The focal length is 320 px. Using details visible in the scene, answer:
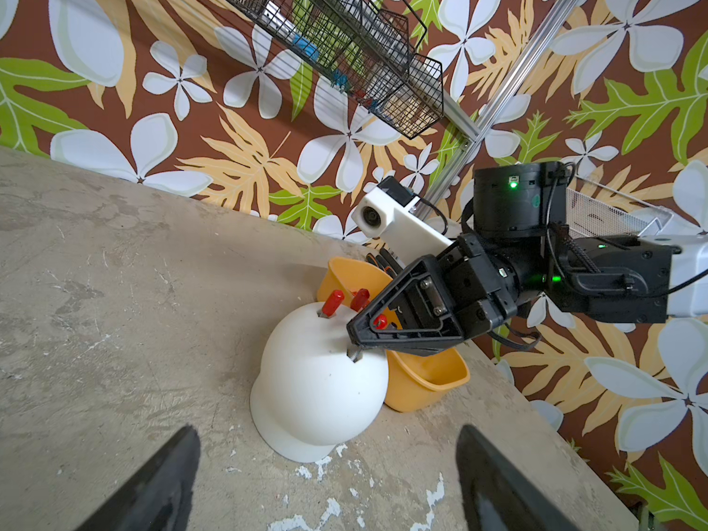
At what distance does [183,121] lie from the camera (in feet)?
1.635

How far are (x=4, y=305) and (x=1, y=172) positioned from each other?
0.204 meters

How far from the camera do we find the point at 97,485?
7.33 inches

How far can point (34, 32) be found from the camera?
35.3 centimetres

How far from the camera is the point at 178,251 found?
1.323 ft

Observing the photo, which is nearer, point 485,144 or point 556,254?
point 556,254

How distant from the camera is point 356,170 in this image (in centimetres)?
76.3

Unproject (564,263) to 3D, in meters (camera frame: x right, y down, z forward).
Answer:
(0.173, -0.001, 0.275)

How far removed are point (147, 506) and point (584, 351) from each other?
2.750ft

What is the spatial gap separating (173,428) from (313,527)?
0.429ft

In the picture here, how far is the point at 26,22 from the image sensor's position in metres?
0.346

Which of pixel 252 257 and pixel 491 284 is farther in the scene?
pixel 252 257

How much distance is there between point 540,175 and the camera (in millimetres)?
267

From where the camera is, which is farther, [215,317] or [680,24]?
[680,24]

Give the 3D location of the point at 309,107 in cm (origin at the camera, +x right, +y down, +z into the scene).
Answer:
(-8.9, -28.5, 60.6)

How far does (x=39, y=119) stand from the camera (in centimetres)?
39.8

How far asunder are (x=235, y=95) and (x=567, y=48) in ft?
2.622

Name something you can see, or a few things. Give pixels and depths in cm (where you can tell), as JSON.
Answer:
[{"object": "bare screw", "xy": [353, 353]}, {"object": "white dome", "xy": [313, 393], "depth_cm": 24.1}]
